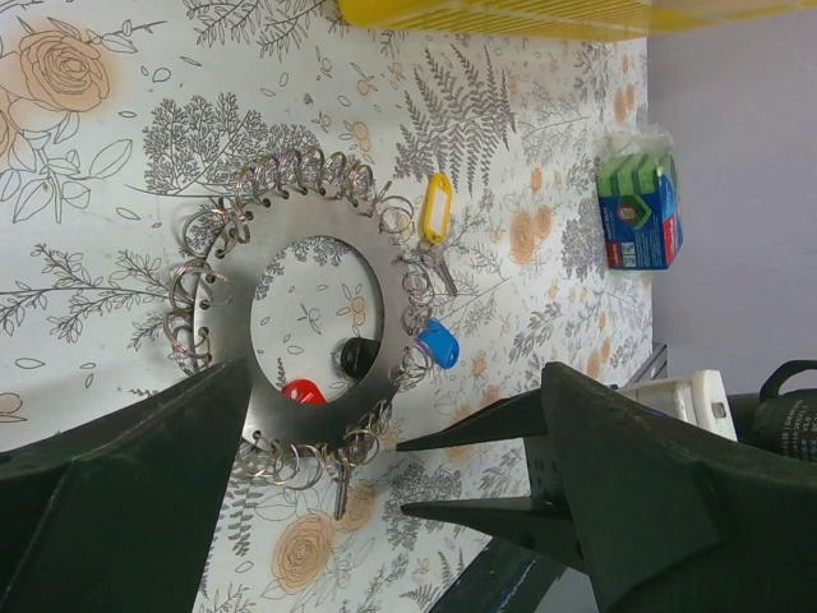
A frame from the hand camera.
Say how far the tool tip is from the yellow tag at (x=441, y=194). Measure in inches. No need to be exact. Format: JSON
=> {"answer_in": 8}
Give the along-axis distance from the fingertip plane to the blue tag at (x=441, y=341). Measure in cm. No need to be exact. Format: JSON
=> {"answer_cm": 11}
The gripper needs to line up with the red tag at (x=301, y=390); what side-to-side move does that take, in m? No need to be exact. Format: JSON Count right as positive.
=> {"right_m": -0.05}
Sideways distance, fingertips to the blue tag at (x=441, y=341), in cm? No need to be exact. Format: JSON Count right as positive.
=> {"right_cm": 3}
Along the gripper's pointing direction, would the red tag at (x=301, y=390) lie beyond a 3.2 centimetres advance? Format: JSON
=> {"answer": true}
